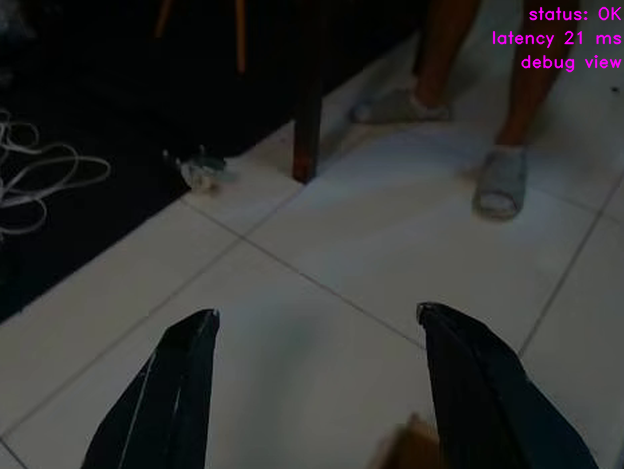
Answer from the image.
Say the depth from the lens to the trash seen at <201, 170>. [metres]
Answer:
1.094
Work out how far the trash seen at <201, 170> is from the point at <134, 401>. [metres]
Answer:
1.045
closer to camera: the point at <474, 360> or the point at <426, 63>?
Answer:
point at <474, 360>
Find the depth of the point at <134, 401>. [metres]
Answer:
0.079
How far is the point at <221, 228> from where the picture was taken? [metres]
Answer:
1.077
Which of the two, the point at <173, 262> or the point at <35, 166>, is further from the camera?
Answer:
point at <35, 166>
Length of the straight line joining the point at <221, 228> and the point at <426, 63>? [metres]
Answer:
0.594
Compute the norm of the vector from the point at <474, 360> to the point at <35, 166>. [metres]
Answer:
1.261
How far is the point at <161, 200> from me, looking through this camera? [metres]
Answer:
1.117
